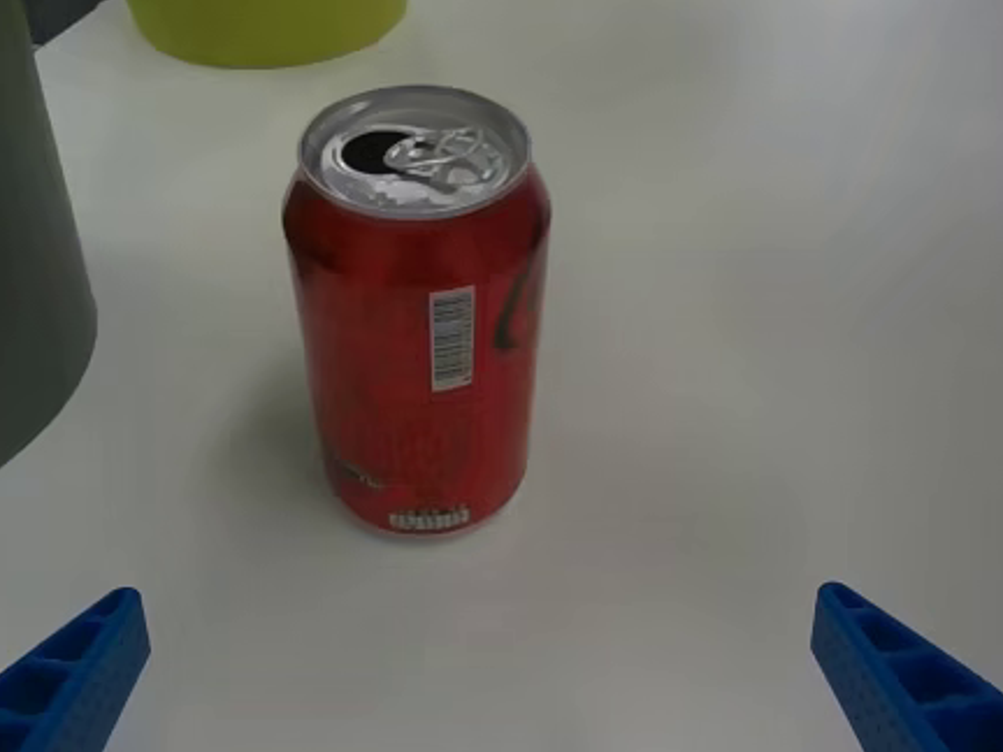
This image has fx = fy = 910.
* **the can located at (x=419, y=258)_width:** 61 mm
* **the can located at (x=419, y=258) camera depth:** 204 mm
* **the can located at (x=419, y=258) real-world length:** 131 mm
